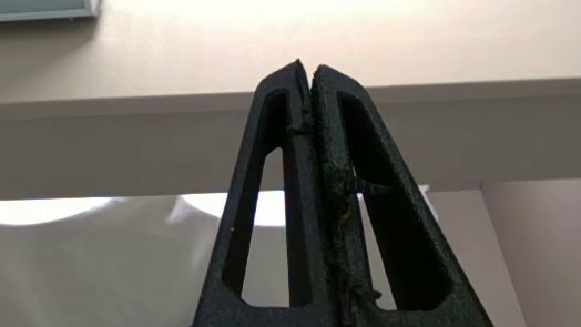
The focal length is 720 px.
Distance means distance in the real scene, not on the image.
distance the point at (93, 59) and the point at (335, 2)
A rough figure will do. Close to 18 cm.
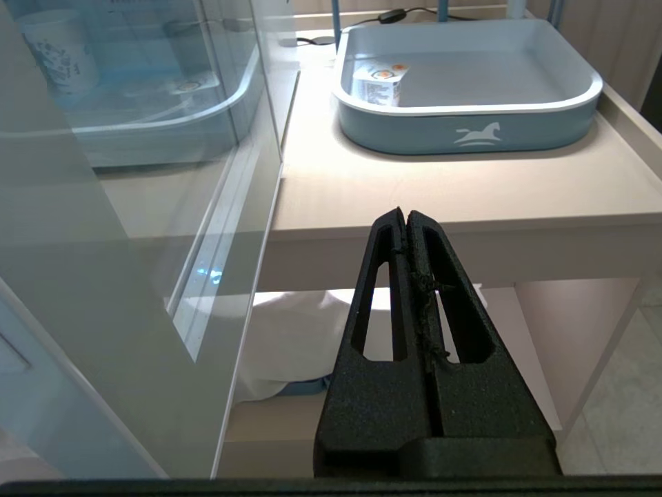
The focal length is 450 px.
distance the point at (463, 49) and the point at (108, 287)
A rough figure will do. Close to 77 cm.
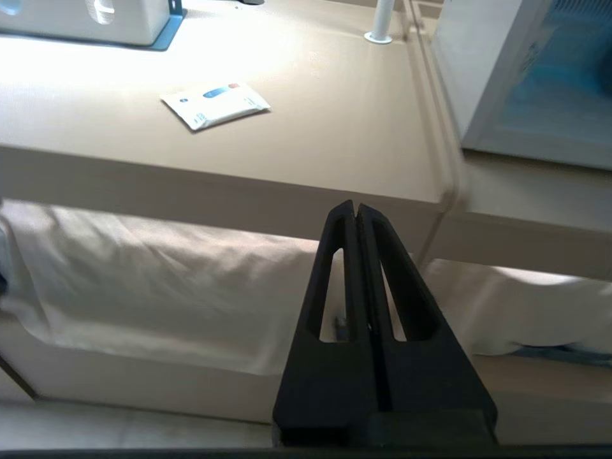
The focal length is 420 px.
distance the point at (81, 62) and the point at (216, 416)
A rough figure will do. Close to 92 cm.
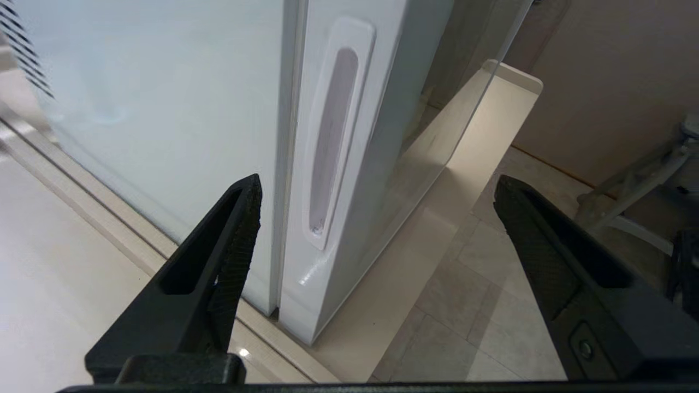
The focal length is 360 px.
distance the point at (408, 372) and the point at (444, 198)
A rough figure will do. Close to 90 cm.
